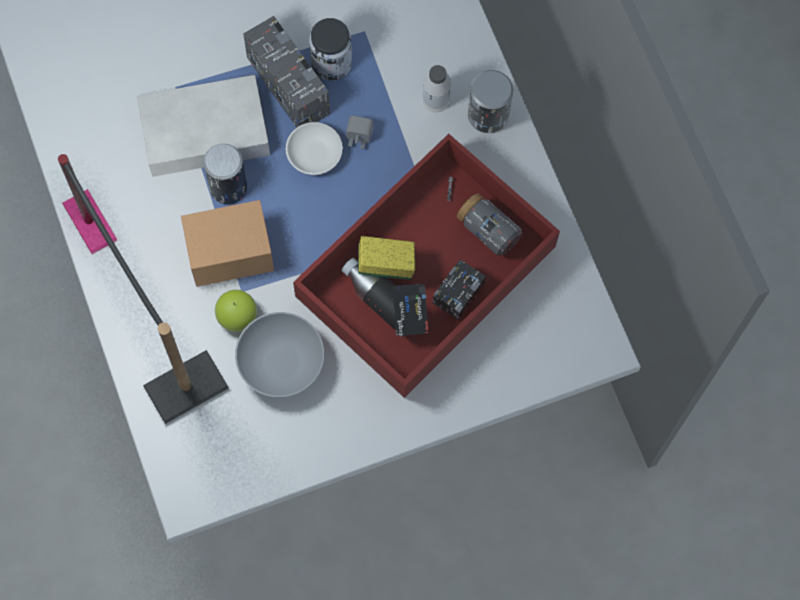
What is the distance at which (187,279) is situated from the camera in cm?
299.5

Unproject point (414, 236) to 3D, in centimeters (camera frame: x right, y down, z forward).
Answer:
(2.5, -11.0, 302.3)

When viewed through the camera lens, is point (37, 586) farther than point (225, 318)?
Yes

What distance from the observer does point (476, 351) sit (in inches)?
116.54

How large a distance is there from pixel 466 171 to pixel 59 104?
0.73 meters

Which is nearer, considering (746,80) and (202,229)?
(202,229)

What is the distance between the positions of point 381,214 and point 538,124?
0.85m

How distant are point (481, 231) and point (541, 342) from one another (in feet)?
0.71

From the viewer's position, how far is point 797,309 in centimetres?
399.5

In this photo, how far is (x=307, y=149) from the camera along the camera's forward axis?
3072mm

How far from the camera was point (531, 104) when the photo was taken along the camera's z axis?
3.76m

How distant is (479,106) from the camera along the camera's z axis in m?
3.00

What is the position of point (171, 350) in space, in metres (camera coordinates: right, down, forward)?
(-0.354, 0.078, 2.699)

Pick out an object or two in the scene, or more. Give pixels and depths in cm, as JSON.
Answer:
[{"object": "bowl", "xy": [314, 148], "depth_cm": 307.2}, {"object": "jar", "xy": [489, 224], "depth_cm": 296.8}]

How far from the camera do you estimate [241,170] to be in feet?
9.66

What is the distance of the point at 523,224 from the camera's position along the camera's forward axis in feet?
9.95

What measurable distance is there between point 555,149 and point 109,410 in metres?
1.15

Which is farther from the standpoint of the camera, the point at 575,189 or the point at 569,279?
the point at 575,189
